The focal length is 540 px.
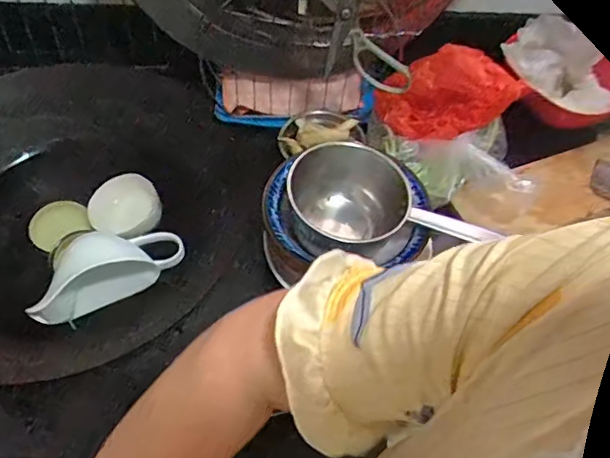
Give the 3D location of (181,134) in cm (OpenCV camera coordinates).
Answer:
(-20.1, -15.4, 87.4)

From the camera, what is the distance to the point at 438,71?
0.676 m

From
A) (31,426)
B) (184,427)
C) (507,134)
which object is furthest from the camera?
(507,134)

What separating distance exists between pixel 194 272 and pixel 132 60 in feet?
1.216

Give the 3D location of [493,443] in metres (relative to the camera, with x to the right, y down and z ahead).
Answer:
(0.086, 0.098, 0.246)

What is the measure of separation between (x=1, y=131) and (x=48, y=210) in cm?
16.6

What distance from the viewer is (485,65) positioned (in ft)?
2.180

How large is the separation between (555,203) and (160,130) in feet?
2.013

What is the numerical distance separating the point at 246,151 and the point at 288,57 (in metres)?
0.172

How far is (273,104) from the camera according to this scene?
858mm

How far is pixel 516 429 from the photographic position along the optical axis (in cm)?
23.7

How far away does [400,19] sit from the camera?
76.1 centimetres

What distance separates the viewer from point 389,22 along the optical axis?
754mm

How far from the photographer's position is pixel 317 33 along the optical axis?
2.491ft

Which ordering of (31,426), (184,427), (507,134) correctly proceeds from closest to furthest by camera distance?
1. (184,427)
2. (31,426)
3. (507,134)

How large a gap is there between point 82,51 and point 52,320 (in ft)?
1.448

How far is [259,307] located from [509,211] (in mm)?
504

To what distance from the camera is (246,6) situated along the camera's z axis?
747 millimetres

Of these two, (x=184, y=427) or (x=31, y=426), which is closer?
(x=184, y=427)

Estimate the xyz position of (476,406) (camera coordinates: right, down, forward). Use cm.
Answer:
(8.2, 8.5, 25.7)

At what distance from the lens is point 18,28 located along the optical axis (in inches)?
34.28

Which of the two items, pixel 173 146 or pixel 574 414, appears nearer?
pixel 574 414

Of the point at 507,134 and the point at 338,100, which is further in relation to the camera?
the point at 338,100
